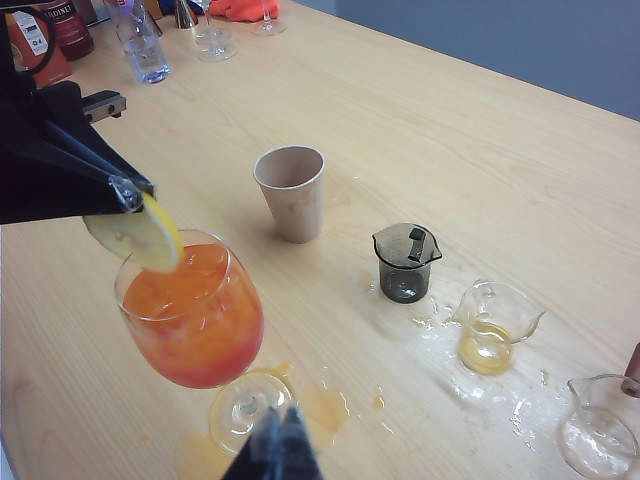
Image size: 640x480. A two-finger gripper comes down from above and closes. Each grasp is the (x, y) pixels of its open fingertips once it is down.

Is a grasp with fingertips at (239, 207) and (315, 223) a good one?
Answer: No

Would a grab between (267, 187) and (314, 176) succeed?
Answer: No

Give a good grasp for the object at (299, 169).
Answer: [[252, 193], [333, 177]]

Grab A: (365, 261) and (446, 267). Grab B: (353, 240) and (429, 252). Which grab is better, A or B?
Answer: A

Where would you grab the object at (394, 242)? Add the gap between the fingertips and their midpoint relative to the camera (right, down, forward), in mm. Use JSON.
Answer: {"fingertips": [[361, 260], [449, 264]], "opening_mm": 86, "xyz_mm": [79, 24, 451]}

